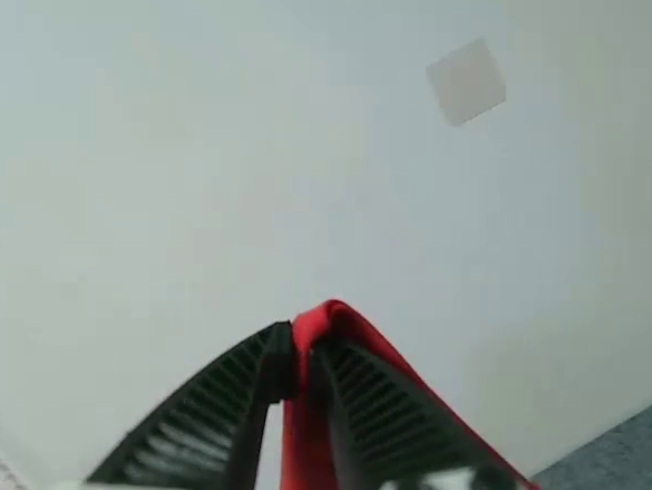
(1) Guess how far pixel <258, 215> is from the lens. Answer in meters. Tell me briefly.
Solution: Approximately 0.419 metres.
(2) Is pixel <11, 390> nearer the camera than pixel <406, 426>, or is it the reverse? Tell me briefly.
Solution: Pixel <406, 426>.
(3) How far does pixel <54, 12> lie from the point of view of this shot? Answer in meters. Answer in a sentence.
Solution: Pixel <54, 12> sits about 0.401 metres away.
